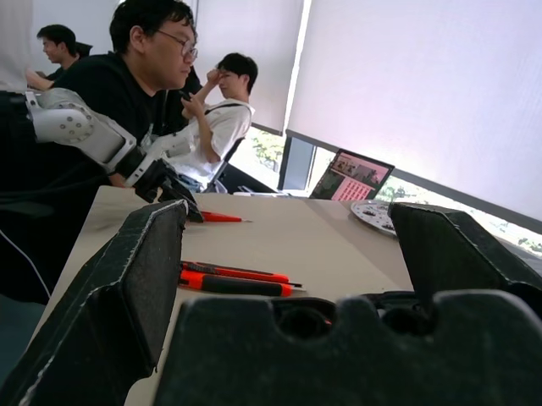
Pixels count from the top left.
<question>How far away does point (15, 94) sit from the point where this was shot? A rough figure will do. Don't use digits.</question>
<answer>thirty-nine centimetres</answer>
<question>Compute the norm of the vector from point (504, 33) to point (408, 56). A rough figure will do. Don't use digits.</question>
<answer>twenty-eight centimetres</answer>
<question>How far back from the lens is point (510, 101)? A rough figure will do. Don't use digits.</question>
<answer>eighty-one centimetres</answer>
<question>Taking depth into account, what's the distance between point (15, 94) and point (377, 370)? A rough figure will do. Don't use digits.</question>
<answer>fifty centimetres</answer>
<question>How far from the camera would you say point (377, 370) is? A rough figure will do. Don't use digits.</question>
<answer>four centimetres</answer>
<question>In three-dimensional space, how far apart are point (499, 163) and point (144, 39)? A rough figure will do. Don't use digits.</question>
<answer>ninety-four centimetres</answer>
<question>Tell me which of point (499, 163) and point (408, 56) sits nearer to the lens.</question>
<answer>point (499, 163)</answer>
